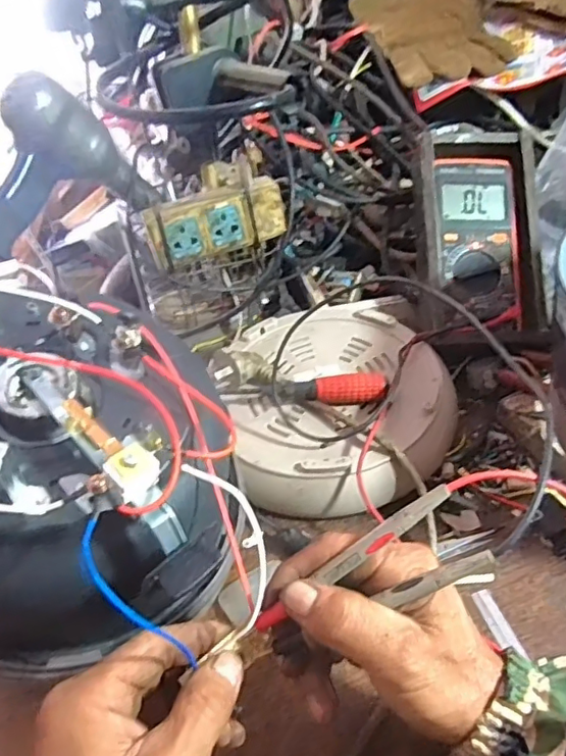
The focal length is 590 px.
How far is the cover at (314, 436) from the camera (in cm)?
50.9
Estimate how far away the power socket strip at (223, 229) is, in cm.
58.1
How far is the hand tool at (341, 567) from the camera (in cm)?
28.4
